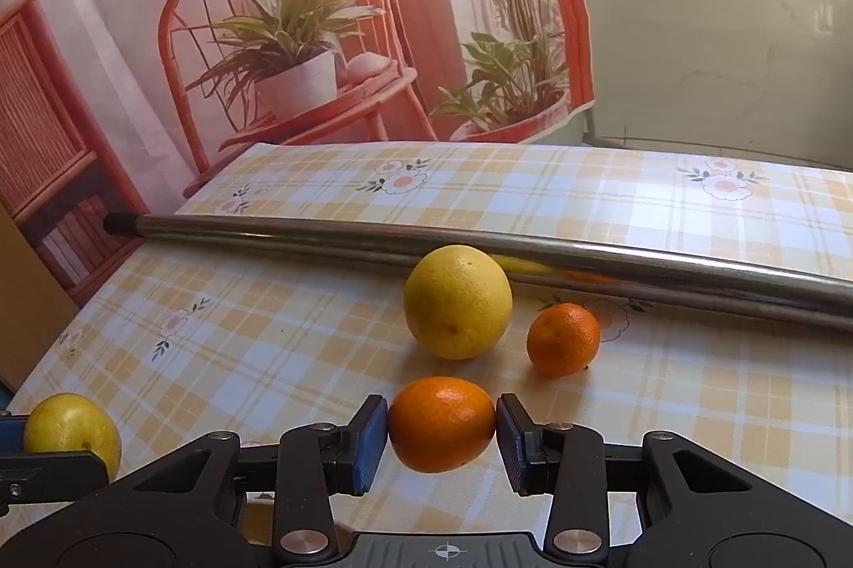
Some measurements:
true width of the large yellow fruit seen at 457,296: 2.1 inches
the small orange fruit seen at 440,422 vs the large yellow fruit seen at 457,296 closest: The small orange fruit
